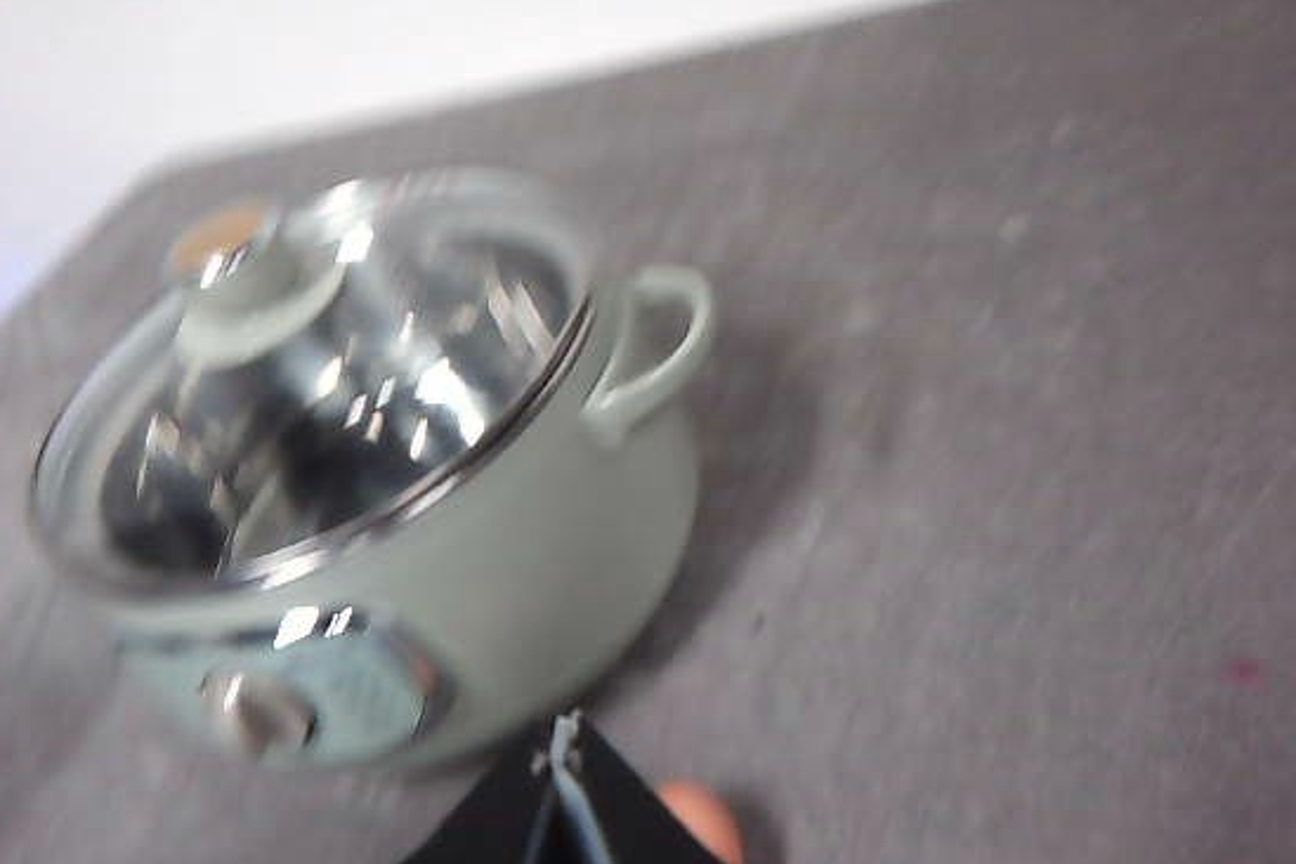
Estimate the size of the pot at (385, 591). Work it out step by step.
True size: about 24.0 cm
Opposite edges: (227, 745), (540, 184)
Size in the image = sqrt((540 - 227)^2 + (745 - 184)^2) = 642 px
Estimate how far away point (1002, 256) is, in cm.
51.1
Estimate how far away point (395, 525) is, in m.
0.33
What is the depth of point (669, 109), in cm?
74.3
